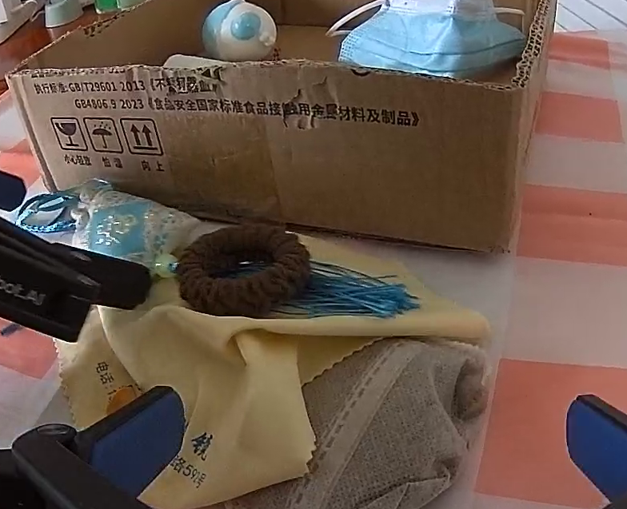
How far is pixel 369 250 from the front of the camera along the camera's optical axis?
0.251 m

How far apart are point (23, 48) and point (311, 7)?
52.5 centimetres

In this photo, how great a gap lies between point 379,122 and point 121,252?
114 mm

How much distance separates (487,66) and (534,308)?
0.181 m

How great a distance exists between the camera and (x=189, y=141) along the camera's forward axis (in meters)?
0.254

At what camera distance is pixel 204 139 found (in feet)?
0.823

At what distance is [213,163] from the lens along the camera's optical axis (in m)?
0.258

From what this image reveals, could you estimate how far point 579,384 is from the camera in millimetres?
185

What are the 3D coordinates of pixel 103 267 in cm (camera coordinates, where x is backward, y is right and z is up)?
(-20.6, -7.6, -0.4)

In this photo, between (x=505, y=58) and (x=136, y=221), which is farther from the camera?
(x=505, y=58)

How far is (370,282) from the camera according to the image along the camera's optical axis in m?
0.210

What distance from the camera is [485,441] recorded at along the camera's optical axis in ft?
0.571

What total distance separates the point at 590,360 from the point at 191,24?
13.98 inches

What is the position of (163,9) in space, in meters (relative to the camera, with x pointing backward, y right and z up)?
(-0.378, -0.106, 0.167)

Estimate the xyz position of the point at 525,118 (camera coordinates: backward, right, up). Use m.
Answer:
(-0.208, 0.078, 0.051)

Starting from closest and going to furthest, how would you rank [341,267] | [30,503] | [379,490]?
[30,503], [379,490], [341,267]

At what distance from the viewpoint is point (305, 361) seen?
18.8 cm

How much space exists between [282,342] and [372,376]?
0.030 metres

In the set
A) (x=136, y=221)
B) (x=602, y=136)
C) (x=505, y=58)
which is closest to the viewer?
(x=136, y=221)

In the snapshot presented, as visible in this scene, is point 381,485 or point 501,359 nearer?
point 381,485

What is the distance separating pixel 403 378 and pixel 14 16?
89.9 centimetres

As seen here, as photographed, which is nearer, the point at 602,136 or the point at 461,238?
the point at 461,238

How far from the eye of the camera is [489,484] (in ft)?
0.531
